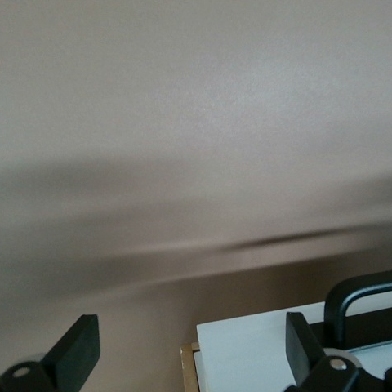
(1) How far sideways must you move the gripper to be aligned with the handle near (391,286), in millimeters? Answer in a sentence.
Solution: I need to move sideways to line up with the handle near (391,286), and the move is 123 mm right.
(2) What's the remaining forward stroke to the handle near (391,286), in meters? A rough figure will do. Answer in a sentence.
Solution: The gripper's remaining advance to be level with the handle near (391,286) is 0.04 m.
